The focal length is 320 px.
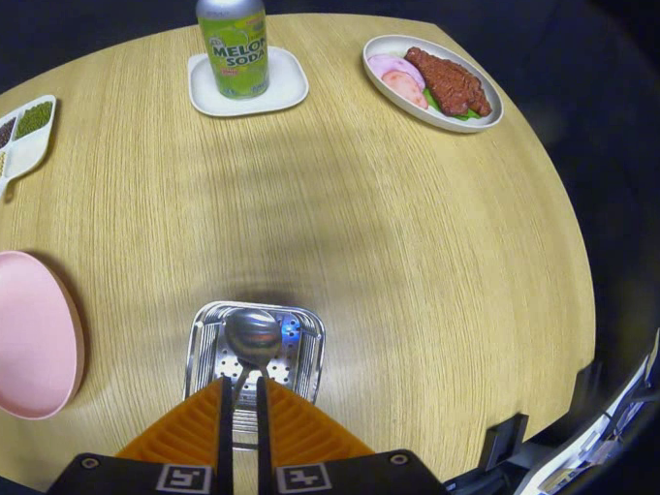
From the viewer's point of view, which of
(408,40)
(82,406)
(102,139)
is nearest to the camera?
(82,406)

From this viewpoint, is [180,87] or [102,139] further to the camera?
[180,87]

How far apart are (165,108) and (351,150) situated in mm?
224

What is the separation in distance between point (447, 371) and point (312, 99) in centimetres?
35.2

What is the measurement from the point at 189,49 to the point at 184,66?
0.050 m

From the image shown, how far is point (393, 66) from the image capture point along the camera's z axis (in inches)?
13.33

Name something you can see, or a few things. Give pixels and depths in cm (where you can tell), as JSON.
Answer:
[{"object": "soda bottle", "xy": [234, 30], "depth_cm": 20.1}, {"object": "spoon", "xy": [251, 339]}, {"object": "small tray", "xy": [295, 86], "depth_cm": 32.4}, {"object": "wire cutlery holder", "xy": [207, 349]}, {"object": "pink plate", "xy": [17, 334], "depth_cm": 19.8}]

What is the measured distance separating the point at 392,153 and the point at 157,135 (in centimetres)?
25.5

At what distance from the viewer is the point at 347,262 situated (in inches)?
11.02

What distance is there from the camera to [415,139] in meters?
0.329

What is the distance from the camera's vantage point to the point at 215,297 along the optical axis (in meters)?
0.255

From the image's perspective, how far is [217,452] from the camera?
0.242 feet

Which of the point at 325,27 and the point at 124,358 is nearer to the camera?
the point at 124,358

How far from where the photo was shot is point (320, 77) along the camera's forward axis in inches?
13.38

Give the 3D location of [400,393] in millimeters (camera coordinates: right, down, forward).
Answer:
(72, 147, 255)

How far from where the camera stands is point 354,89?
1.117 feet

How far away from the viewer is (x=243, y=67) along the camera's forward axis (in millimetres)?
254

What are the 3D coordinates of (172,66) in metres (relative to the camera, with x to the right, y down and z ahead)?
(-0.192, -0.292, 0.329)
